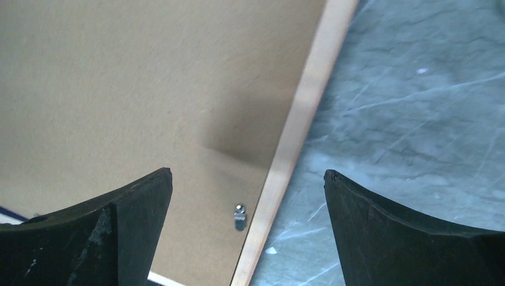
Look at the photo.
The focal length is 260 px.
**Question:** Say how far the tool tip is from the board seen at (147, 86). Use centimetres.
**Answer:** 9.3cm

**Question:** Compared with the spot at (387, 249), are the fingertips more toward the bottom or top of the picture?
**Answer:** top

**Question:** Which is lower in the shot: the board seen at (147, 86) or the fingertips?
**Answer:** the fingertips

